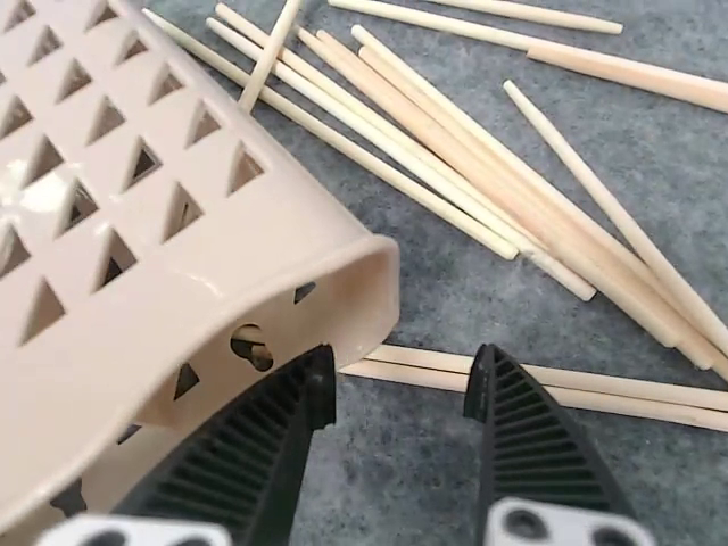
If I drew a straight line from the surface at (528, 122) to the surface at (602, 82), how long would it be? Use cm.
3.9
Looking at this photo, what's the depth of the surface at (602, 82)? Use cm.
21.5
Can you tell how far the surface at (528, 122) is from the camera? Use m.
0.207
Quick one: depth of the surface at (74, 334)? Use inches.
3.6
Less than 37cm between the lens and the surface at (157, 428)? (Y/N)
Y
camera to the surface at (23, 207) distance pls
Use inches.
4.1
